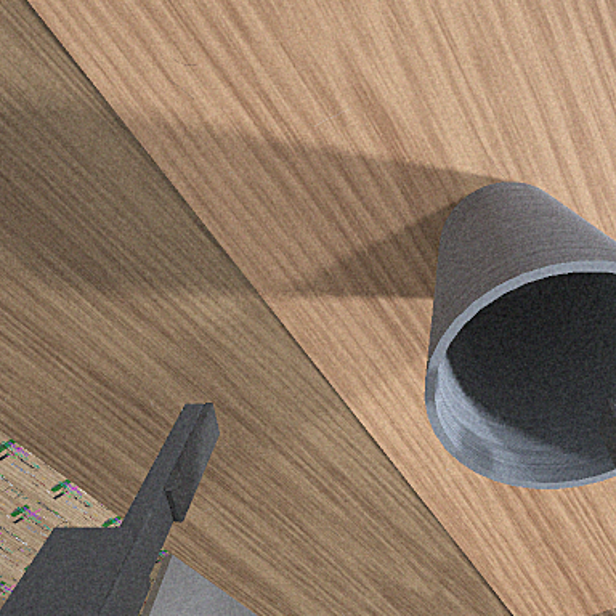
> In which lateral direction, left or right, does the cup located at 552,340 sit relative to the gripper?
Right.
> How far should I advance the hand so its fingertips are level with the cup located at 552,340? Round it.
7 centimeters.
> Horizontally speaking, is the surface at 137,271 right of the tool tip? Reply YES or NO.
NO.
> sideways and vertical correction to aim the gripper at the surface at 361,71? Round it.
2 centimeters left and 8 centimeters up.
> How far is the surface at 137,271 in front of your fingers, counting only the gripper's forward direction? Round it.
11 centimeters.
